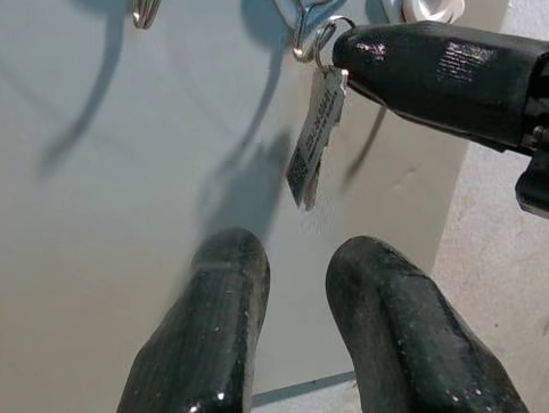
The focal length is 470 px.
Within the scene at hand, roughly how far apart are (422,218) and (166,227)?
152mm

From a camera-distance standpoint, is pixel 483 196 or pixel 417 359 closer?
pixel 417 359

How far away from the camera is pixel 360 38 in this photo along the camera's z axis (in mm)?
154

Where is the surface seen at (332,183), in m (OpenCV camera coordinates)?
(0.028, -0.011, 0.223)

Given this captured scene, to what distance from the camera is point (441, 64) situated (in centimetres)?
14.2

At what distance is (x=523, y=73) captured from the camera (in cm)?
13.0

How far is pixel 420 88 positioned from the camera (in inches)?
5.73

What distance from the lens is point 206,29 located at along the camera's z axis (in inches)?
6.74

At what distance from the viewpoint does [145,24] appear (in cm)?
15.2

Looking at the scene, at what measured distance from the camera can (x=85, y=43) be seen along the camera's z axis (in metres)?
0.152

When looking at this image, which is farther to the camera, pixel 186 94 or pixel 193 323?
pixel 186 94

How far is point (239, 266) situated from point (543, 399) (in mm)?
497

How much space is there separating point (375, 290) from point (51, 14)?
13.3cm

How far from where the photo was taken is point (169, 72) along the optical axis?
0.169 meters

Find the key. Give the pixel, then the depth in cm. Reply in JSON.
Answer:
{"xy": [314, 143], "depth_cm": 17.2}

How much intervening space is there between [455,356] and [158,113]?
140mm

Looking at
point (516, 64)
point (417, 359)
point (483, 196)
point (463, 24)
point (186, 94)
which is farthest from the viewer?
point (483, 196)

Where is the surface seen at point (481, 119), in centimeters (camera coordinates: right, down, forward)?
(6.2, -2.6, 13.9)
